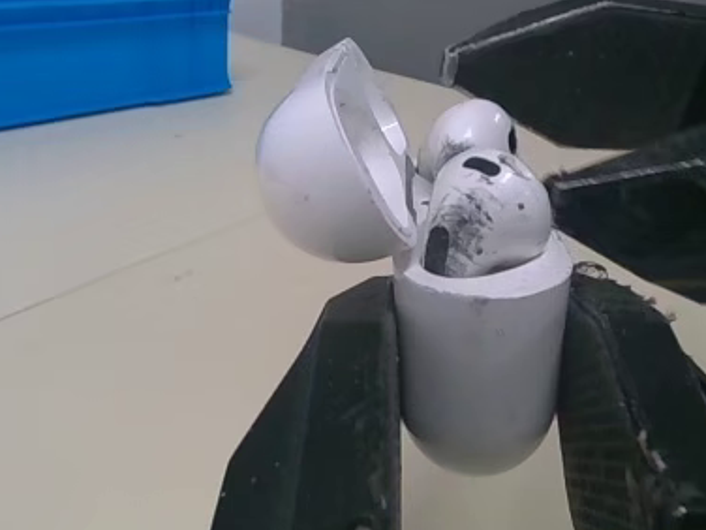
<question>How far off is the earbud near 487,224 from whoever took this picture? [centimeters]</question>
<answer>7.9</answer>
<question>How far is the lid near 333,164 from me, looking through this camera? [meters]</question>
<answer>0.081</answer>
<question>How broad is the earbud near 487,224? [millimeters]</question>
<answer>13</answer>
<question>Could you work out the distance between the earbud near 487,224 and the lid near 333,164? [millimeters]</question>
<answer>18</answer>
